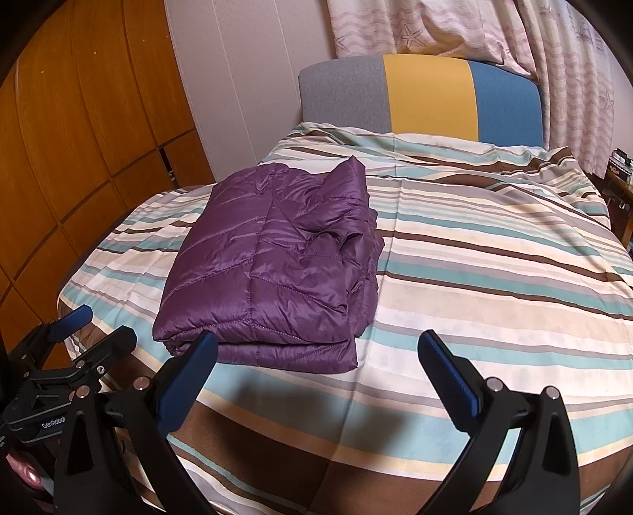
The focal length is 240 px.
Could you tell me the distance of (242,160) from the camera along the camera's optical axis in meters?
1.571

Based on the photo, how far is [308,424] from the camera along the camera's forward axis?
0.178m

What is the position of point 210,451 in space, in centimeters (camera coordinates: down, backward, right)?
(17.3, -16.1, -9.8)

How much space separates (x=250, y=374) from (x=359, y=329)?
0.117 meters

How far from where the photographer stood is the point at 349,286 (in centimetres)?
21.6

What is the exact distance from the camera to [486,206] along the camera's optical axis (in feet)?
1.203

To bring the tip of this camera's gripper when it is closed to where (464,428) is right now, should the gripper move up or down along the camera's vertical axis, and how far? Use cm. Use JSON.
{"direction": "down", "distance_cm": 2.0}

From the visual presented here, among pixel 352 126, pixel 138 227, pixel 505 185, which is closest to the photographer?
pixel 505 185

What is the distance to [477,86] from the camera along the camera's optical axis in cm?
63.2

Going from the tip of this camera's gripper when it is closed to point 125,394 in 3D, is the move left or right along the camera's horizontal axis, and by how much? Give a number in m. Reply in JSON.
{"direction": "left", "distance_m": 0.064}

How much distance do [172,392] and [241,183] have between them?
0.330m

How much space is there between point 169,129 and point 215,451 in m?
1.738

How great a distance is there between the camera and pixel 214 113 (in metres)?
1.344

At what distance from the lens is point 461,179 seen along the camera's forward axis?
1.464ft

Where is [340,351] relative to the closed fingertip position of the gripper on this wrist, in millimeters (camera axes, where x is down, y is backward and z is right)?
(39, -72, 20)

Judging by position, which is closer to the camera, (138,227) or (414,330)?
(414,330)

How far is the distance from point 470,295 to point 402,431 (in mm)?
176

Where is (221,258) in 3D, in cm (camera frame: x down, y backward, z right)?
(-0.7, -23.6, -9.7)

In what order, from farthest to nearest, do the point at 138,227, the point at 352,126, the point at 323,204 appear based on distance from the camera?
the point at 352,126 → the point at 138,227 → the point at 323,204

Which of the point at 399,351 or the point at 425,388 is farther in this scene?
the point at 399,351

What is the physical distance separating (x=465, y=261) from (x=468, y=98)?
88.8 cm

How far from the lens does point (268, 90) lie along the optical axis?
3.821 ft

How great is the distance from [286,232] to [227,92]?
5.078ft

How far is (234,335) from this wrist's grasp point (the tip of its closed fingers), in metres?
0.101

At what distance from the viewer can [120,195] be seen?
999 mm

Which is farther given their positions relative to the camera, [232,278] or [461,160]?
[461,160]

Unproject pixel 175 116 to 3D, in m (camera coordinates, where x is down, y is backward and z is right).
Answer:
(-1.012, -1.231, -0.961)
